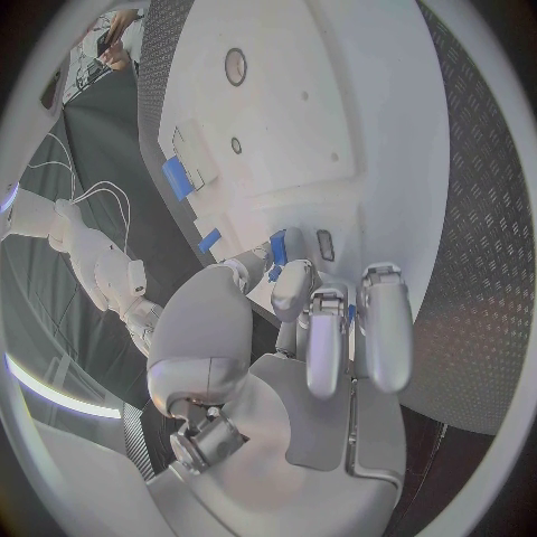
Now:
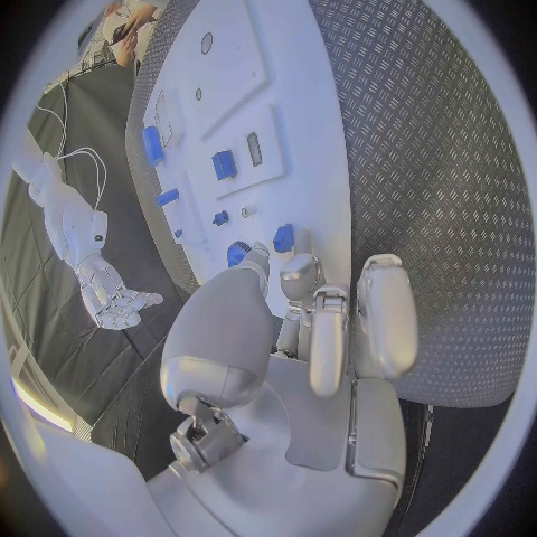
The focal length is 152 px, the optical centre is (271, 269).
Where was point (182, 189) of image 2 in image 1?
[225, 233]
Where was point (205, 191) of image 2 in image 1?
[254, 243]
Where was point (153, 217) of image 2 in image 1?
[187, 228]
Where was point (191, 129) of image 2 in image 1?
[228, 176]
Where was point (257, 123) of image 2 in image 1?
[334, 222]
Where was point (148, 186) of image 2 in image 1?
[176, 202]
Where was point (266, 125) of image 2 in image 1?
[346, 232]
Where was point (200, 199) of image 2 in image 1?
[248, 246]
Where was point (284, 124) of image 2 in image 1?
[367, 230]
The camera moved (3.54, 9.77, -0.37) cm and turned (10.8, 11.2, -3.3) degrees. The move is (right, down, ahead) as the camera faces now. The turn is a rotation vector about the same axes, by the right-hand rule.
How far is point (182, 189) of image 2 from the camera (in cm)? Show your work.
Same point in image 1: (225, 233)
Lens distortion: too large to triangulate
Depth by eye ≈ 21.4 cm
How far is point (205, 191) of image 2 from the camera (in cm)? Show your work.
Same point in image 1: (254, 243)
Lens distortion: too large to triangulate
Depth by eye ≈ 19.9 cm
